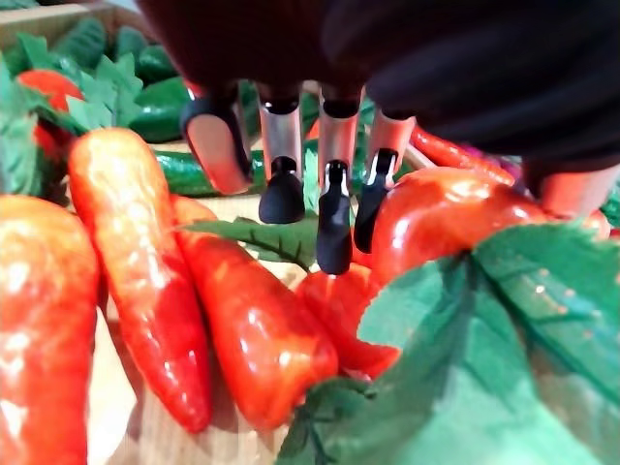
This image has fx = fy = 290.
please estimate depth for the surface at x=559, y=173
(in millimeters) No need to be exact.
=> 78
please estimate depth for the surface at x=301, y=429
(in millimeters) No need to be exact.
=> 94
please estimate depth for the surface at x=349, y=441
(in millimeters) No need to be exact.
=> 75
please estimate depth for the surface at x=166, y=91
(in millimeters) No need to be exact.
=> 289
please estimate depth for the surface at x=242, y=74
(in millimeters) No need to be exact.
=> 76
